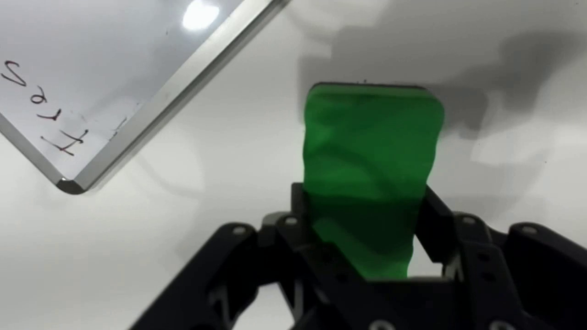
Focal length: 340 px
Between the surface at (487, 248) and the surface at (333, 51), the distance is 156 mm.
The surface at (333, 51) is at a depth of 216 mm.
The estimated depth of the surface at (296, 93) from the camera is 230 mm.
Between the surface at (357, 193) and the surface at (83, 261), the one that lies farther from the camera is the surface at (83, 261).
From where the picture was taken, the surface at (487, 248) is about 100 mm away.
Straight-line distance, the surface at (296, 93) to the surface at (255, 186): 79 mm.
